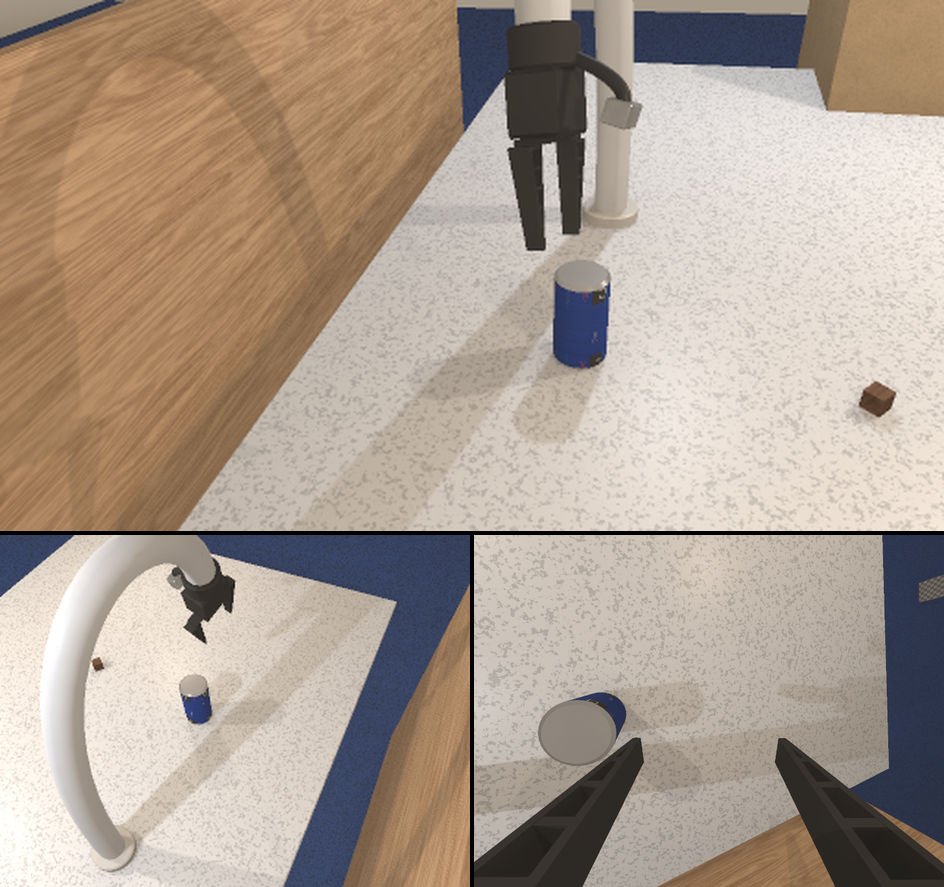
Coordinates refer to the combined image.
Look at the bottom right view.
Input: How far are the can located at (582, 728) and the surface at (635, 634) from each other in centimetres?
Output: 17.4 cm
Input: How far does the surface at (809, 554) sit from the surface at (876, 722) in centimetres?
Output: 41.1 cm
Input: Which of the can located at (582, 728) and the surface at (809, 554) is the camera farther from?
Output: The surface at (809, 554)
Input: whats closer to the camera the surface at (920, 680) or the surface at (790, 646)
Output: The surface at (790, 646)
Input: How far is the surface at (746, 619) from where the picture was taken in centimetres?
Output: 35.1 cm
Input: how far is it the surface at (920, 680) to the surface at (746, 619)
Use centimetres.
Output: 204.4 cm
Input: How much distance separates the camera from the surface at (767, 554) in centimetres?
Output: 34.4 cm
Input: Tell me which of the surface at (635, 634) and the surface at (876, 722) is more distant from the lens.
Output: The surface at (876, 722)
